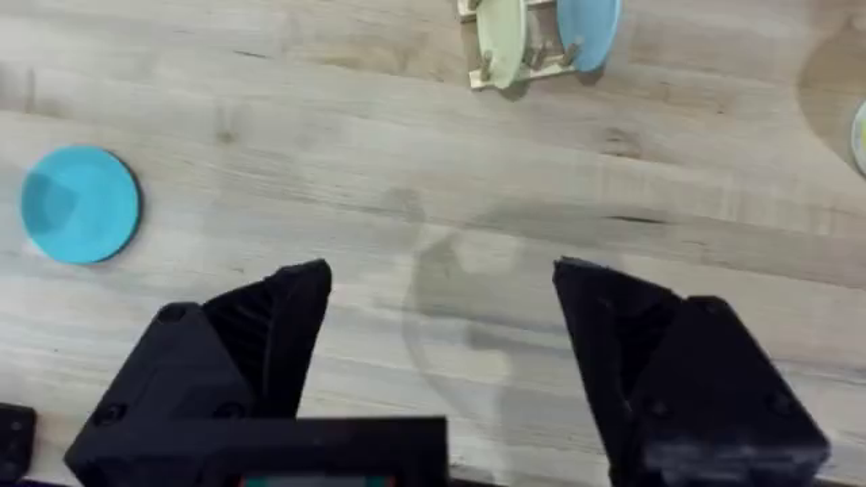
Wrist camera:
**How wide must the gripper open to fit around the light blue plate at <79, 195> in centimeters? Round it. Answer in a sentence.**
The real-world width of the light blue plate at <79, 195> is close to 12 cm.

